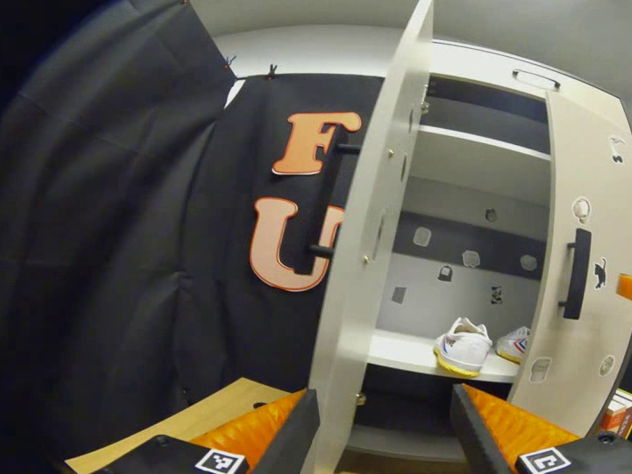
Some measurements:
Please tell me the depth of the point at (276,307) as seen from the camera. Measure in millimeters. Somewhere near 930 millimeters.
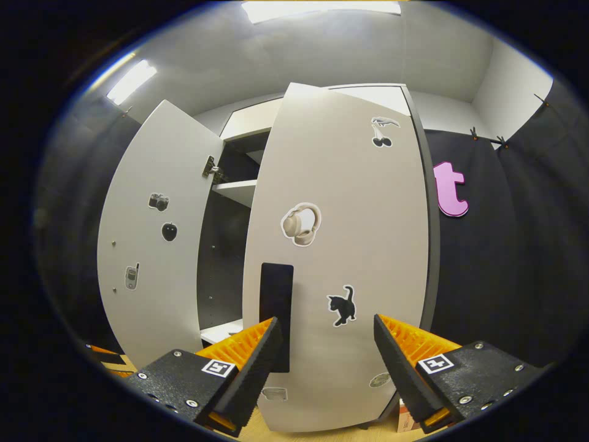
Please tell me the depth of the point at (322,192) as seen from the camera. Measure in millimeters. Somewhere near 256 millimeters.
